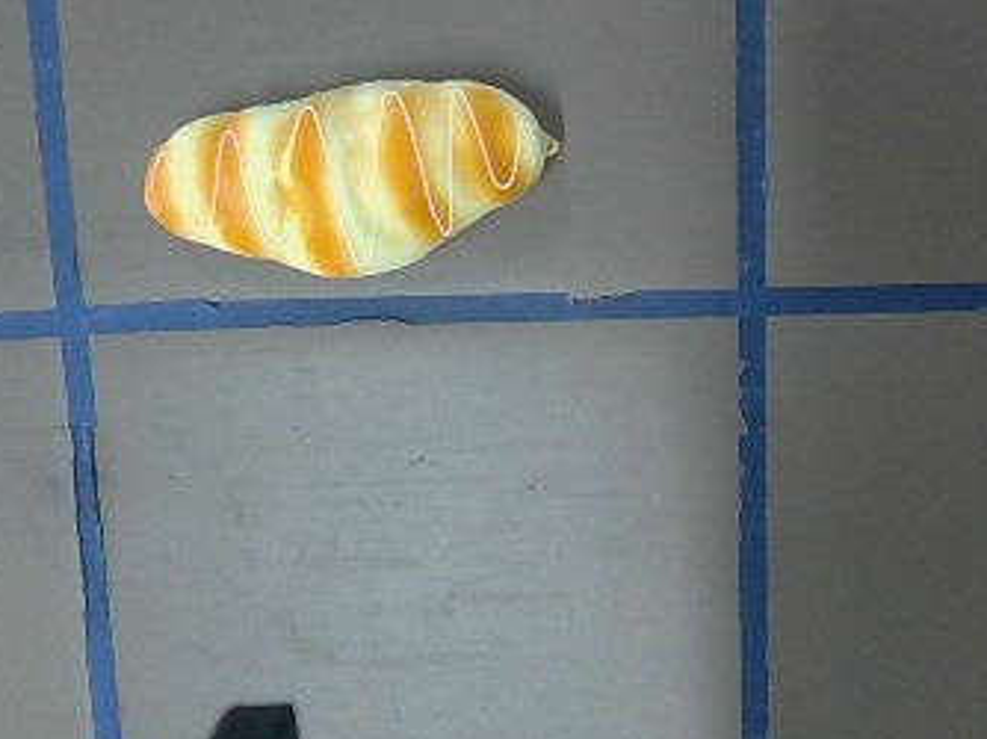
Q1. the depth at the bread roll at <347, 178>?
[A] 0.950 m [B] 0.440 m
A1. [B]

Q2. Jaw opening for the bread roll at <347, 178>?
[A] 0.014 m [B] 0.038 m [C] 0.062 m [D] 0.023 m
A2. [C]

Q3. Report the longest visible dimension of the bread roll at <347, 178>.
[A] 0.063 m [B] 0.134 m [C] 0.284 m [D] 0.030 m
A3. [B]

